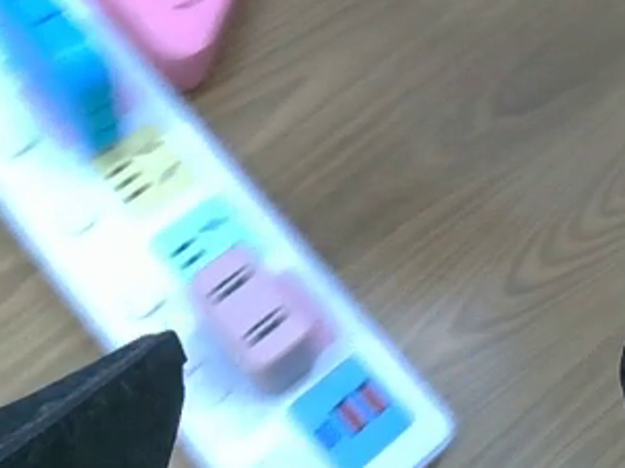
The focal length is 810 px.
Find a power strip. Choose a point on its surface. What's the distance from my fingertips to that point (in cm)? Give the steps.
Where the fingertips would meet: pixel (402, 349), depth ≈ 14.9 cm
Power strip: pixel (312, 433), depth ≈ 28.6 cm
Ahead = object depth − fingertip depth = 28.6 − 14.9 = 13.7 cm
Right of the fingertips ≈ -3.7 cm
Down from the fingertips ≈ 4.5 cm
Total distance = √(ahead² + right² + down²) = √(13.7² + (-3.7)² + 4.5²) = 14.9 cm
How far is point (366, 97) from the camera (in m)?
0.37
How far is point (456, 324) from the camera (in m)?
0.34
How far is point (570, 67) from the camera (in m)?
0.39
